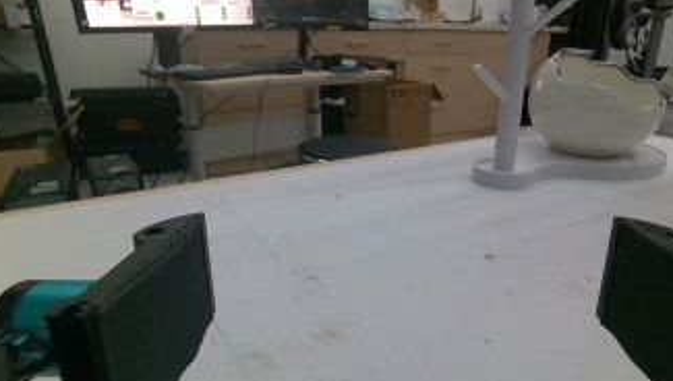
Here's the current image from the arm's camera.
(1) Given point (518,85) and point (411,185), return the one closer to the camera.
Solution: point (518,85)
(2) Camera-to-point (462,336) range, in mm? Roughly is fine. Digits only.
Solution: 217
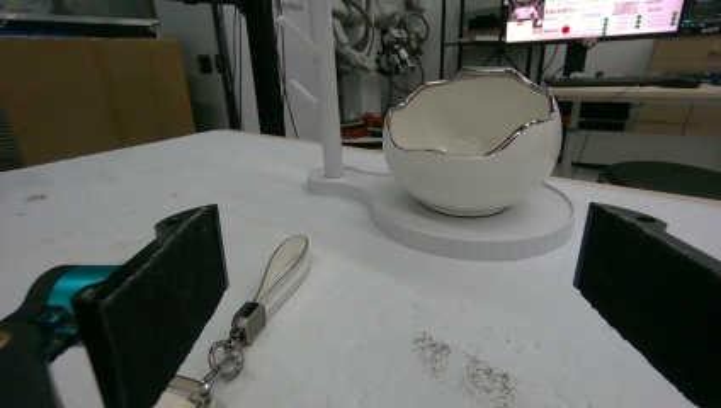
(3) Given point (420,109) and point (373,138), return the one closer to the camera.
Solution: point (420,109)
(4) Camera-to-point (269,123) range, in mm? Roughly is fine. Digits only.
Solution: 1296
